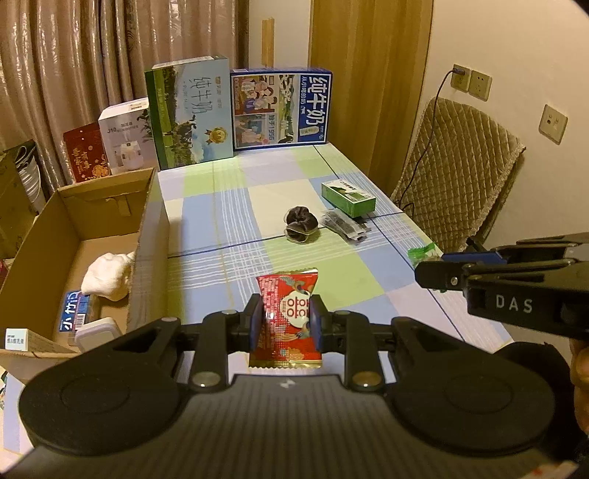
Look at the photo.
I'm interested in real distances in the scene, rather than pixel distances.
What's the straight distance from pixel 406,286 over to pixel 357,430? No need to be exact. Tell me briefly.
The Euclidean distance from pixel 406,286 to pixel 357,430 measures 411 mm.
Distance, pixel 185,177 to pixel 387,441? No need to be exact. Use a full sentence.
Measured in 3D, the distance from pixel 185,177 to pixel 387,441 is 682 mm.
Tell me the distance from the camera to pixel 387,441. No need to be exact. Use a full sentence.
The estimated depth of pixel 387,441 from the camera is 39 mm.
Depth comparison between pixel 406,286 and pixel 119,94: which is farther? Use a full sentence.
Comparing how far pixel 406,286 and pixel 119,94 are from the camera, the farther is pixel 119,94.
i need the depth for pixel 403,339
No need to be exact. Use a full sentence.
The estimated depth of pixel 403,339 from the camera is 79 mm.
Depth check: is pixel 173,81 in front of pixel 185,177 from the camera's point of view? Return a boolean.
true
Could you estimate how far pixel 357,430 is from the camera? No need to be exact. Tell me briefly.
The depth of pixel 357,430 is 43 mm.
